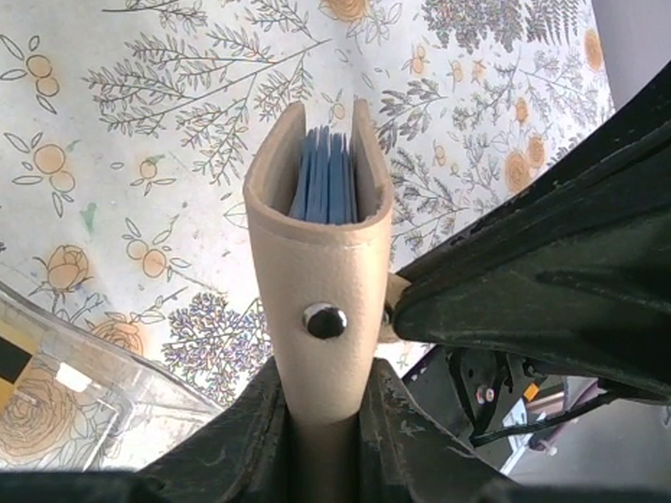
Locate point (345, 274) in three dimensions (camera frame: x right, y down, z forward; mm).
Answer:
(1, 4, 91)

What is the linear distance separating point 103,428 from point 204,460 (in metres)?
0.199

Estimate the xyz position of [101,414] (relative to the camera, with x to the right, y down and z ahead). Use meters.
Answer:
(-0.099, 0.069, 0.257)

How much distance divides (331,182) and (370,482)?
5.3 cm

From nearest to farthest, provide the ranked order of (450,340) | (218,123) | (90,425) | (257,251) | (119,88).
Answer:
(257,251)
(450,340)
(90,425)
(119,88)
(218,123)

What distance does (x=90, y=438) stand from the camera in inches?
9.93

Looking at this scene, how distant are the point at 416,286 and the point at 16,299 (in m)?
0.171

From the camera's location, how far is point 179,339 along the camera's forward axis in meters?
0.286

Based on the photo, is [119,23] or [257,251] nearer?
[257,251]

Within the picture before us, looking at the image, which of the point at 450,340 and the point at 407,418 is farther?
the point at 450,340

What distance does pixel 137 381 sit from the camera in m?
0.270

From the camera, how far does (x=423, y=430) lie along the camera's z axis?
94 millimetres

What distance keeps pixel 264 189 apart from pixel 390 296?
5.6cm

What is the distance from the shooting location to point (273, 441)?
0.090 m

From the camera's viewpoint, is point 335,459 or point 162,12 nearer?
point 335,459

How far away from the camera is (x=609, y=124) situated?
0.137m

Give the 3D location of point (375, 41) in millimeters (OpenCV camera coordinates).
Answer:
(25, -132, 400)

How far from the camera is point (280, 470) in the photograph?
9.0 centimetres

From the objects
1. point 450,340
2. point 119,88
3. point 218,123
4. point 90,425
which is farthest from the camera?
point 218,123

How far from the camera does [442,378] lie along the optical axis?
422 millimetres

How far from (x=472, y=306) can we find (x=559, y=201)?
30 millimetres

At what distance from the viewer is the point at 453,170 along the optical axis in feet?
1.480

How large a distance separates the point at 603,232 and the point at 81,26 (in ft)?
0.759
